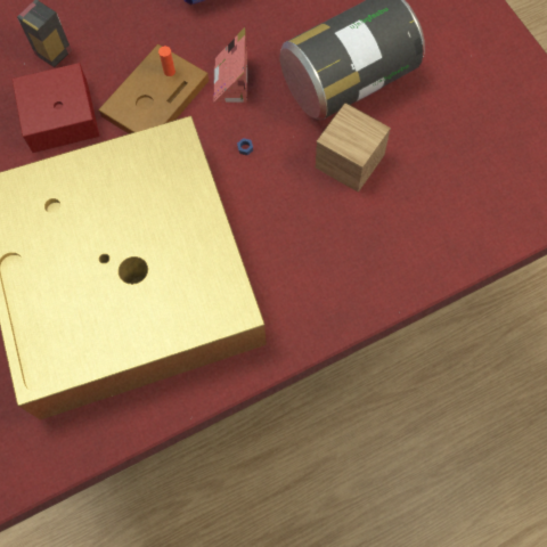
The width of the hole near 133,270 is 24 mm.
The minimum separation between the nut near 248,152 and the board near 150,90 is 64 mm.
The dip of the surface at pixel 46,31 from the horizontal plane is 89°.
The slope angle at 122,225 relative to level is 0°.
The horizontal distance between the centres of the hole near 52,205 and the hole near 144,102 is 138 mm.
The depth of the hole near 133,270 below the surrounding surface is 42 mm.
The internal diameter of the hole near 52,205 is 13 mm.
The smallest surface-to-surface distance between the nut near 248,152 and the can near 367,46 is 57 mm.
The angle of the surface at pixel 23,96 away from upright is 90°.
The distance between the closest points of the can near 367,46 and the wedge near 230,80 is 31 mm.
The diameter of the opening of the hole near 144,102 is 16 mm.
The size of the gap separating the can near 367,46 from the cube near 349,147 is 5 mm.
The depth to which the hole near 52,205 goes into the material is 8 mm.
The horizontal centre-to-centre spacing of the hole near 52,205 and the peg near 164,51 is 177 mm.
